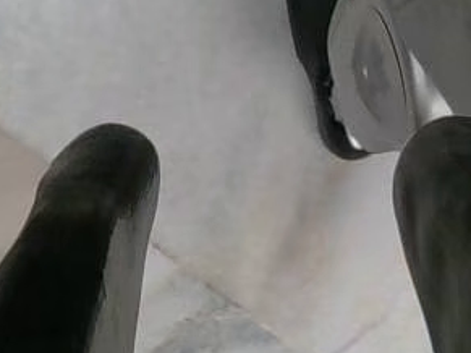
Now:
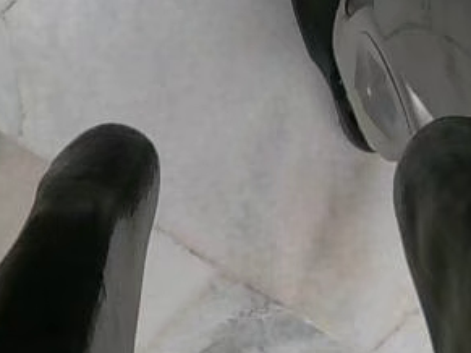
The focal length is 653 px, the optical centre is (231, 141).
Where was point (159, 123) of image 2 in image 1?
[137, 110]
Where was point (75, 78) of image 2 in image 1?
[53, 56]
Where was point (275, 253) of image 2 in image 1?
[240, 254]
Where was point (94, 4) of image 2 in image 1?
out of view
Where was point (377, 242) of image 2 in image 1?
[343, 252]
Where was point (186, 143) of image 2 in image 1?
[161, 134]
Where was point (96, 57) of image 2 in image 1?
[77, 36]
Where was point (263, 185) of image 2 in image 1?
[234, 184]
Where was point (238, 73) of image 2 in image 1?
[221, 68]
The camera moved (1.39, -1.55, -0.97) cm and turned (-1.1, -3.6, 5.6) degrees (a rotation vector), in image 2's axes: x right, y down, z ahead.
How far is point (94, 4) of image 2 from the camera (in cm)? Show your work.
Same point in image 1: out of view, so can't triangulate
Estimated depth ~ 56.6 cm
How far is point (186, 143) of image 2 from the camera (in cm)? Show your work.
Same point in image 1: (161, 134)
Lens distortion: small
With the camera's turn undone = (161, 134) rotated by (1.1, 3.6, -5.6) degrees = (201, 126)
Shift in y = 126 - 143 = -17 px
Pixels from centre = 126 - 141 = -15 px
Depth = (focal length * move down - pixels from centre * move ahead) / shift = (653 * (-1.55) - (-15) * (-0.97)) / (-17) = (-1012.15 - 14.55) / (-17) = -1026.7 / (-17) = 60.4 cm
